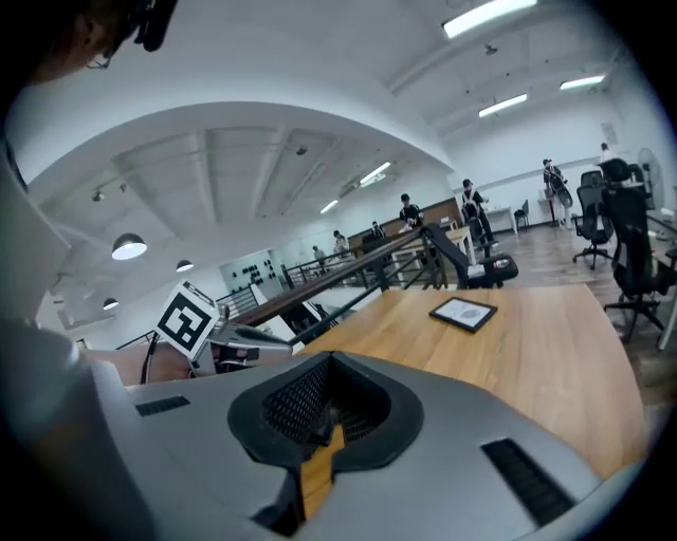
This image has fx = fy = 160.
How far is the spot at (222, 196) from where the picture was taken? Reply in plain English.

The spot at (222, 196) has a depth from the camera of 3.88 m.

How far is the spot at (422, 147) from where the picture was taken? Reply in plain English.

The spot at (422, 147) has a depth from the camera of 2.13 m.

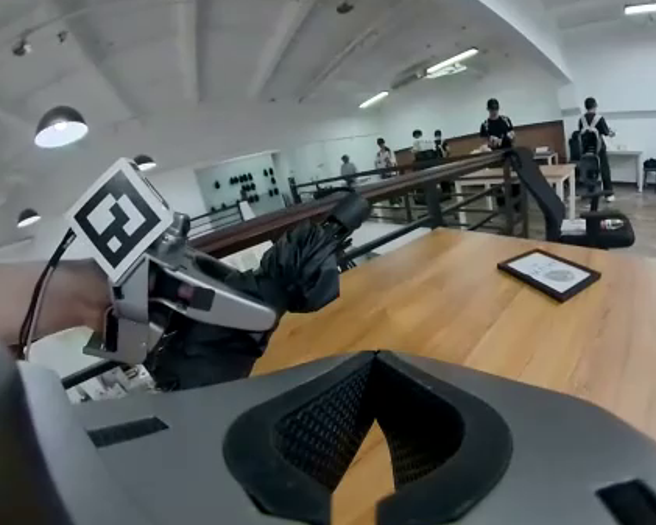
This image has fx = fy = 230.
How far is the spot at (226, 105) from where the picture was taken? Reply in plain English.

The spot at (226, 105) has a depth from the camera of 5.43 m.

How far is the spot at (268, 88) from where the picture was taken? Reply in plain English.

The spot at (268, 88) has a depth from the camera of 4.91 m.

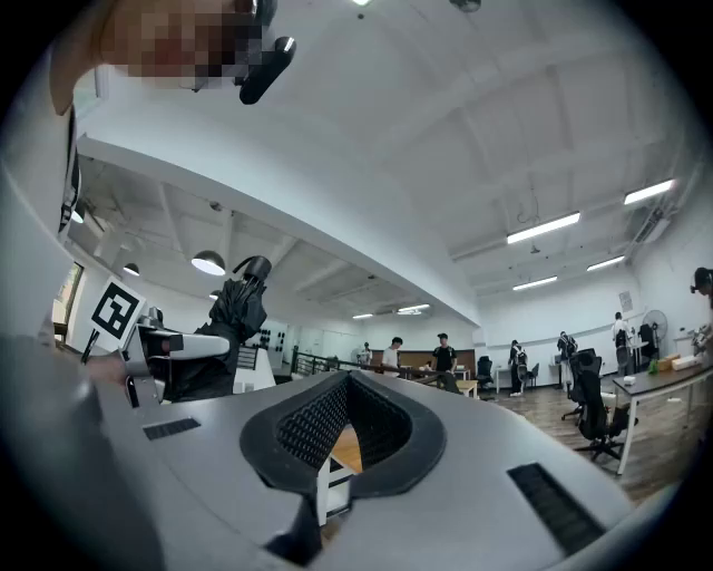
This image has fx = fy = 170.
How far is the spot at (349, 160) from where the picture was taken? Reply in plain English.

The spot at (349, 160) has a depth from the camera of 1.85 m.

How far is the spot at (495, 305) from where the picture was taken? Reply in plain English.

The spot at (495, 305) has a depth from the camera of 4.97 m.

